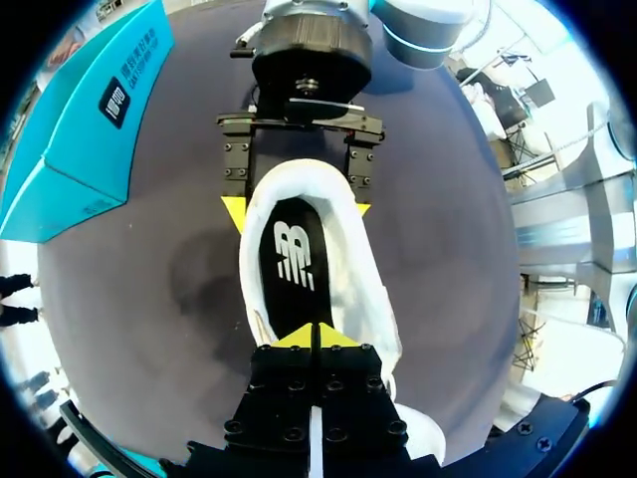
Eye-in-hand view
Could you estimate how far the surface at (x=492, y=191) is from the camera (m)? ~0.288 metres.
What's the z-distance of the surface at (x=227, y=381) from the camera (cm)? ~17.9 centimetres.
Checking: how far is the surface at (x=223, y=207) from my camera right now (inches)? ~7.7 inches.
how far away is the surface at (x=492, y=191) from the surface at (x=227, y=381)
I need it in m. ~0.510 metres.
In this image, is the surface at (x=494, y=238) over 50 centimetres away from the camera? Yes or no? No.
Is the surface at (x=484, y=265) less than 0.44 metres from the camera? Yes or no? Yes.
